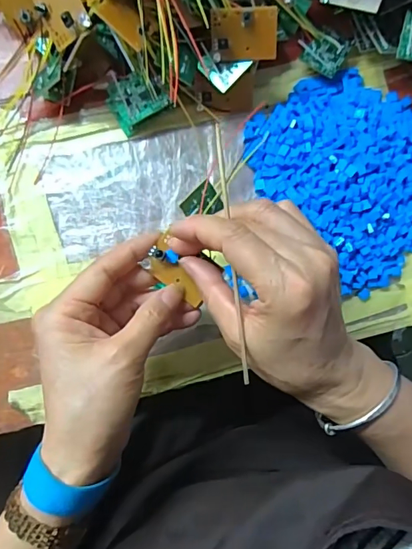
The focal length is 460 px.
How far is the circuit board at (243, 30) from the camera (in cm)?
30.7
